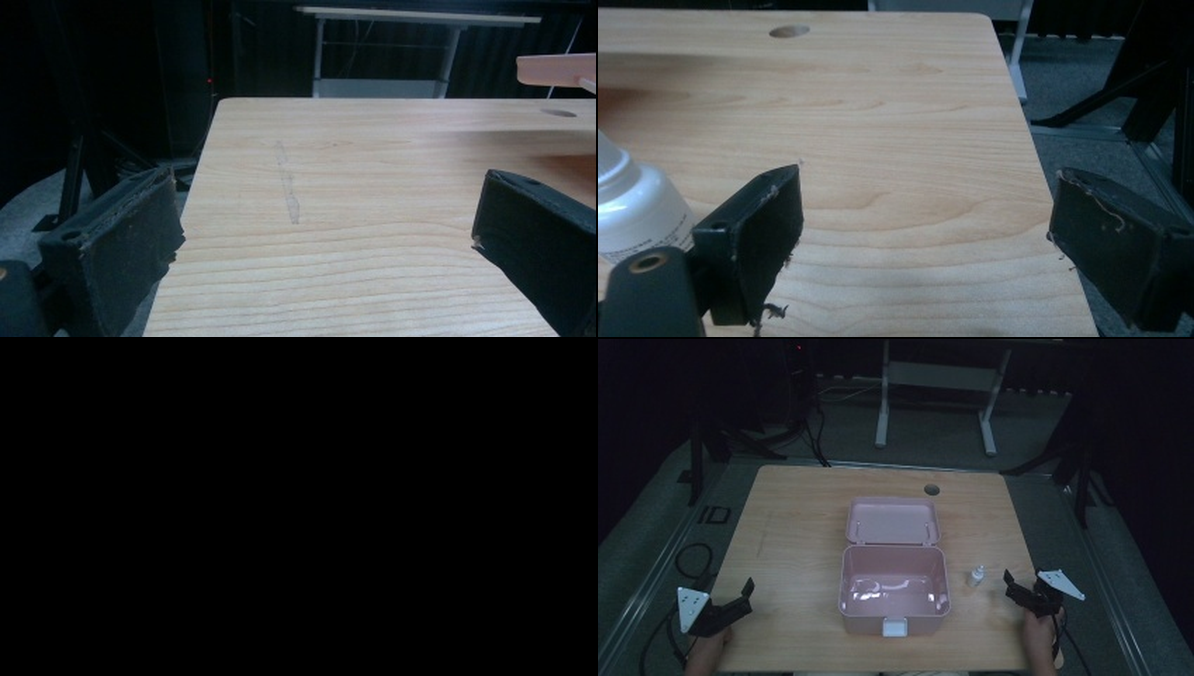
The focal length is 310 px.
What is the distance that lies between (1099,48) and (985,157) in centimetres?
223.8

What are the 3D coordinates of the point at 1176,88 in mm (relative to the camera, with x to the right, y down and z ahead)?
(958, -278, 1032)

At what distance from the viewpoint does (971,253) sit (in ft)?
0.462

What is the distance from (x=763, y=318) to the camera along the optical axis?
121mm

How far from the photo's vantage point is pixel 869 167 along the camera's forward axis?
18.6 cm

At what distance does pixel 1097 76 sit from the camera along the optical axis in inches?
64.06

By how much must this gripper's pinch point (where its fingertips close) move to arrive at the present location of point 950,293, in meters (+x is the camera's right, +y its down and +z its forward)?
(0.014, 0.043, 0.015)

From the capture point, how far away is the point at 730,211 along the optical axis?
0.068m

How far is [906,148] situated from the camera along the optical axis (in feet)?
0.654

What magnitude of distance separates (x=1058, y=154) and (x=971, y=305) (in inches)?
47.21

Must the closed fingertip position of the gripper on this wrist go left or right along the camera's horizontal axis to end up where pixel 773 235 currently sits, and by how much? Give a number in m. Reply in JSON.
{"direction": "left", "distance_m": 0.040}

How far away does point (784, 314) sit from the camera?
12.2 centimetres

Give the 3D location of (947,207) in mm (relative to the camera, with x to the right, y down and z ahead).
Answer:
(28, 20, 162)

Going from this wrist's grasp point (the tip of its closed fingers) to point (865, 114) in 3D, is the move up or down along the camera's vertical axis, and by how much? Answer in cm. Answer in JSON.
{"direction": "up", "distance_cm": 5.0}

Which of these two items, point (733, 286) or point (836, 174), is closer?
point (733, 286)

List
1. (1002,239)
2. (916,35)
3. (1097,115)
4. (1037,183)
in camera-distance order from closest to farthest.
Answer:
(1002,239) < (1037,183) < (916,35) < (1097,115)

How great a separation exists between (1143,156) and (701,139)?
1.389 metres

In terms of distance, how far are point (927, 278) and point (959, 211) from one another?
0.042 m

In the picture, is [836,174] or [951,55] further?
[951,55]

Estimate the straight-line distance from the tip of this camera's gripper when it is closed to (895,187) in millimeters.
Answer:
62

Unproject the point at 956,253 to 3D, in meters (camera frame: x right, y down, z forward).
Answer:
(0.029, 0.039, 0.141)

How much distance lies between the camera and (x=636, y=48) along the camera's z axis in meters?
0.343

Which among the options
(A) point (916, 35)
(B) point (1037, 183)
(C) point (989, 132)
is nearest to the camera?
(B) point (1037, 183)

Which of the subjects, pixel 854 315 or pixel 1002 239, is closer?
pixel 854 315

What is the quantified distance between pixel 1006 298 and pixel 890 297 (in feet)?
0.157

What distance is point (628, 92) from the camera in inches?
10.53

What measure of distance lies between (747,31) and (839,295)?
37.3 centimetres
